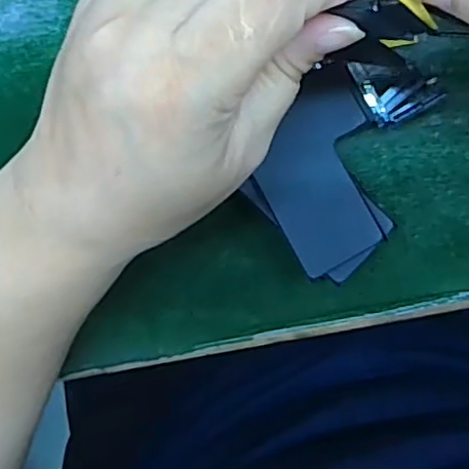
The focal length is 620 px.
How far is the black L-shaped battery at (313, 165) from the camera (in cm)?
26.2
